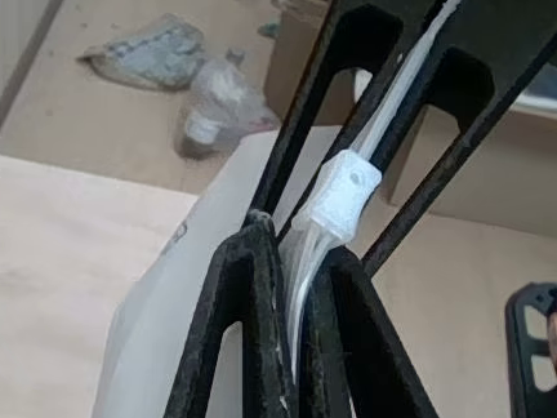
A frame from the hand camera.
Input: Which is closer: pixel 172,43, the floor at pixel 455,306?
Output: The floor at pixel 455,306
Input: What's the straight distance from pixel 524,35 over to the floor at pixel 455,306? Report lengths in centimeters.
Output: 134.7 cm
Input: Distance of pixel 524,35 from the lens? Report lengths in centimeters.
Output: 16.3 cm
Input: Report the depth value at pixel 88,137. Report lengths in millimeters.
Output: 1646 mm
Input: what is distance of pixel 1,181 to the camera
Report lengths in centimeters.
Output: 40.5 cm
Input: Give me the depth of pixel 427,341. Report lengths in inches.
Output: 54.9 in
